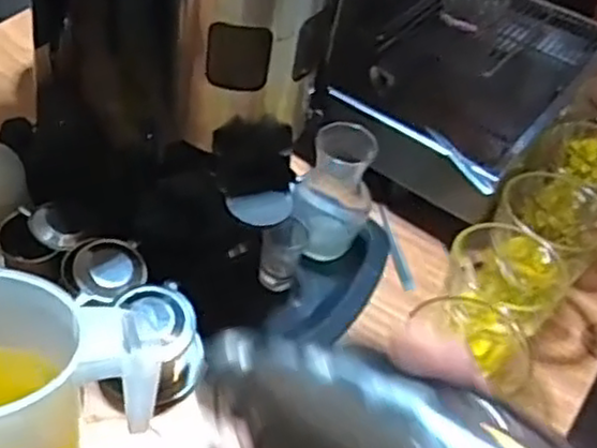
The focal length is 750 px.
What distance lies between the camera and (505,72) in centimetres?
82.9

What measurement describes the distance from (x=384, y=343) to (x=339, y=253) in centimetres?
9.6

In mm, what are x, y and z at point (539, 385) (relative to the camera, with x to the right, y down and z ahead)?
(199, 134, 686)

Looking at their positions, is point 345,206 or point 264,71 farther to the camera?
point 345,206

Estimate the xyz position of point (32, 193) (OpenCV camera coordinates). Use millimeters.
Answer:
(-274, -31, 743)

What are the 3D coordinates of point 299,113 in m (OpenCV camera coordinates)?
(0.000, -0.090, 0.609)

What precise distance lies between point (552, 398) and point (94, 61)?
0.49 metres

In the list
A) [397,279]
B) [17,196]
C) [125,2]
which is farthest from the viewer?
[397,279]

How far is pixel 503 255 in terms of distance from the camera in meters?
0.71

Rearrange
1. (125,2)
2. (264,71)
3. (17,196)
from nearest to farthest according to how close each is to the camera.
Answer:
(264,71) < (125,2) < (17,196)

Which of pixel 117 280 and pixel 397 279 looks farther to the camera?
pixel 397 279

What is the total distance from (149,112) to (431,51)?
1.092 feet

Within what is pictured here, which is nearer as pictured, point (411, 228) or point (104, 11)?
point (104, 11)

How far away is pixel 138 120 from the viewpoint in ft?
2.19

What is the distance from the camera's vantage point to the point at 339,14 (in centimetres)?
72.6

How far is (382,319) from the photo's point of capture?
2.400 feet

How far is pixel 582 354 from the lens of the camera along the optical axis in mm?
747

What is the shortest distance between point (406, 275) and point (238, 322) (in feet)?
0.58

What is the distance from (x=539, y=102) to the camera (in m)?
0.81

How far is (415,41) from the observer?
2.737 feet

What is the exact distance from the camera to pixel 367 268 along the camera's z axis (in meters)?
0.77

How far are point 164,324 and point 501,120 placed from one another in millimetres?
415

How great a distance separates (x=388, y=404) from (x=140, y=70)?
45.6cm
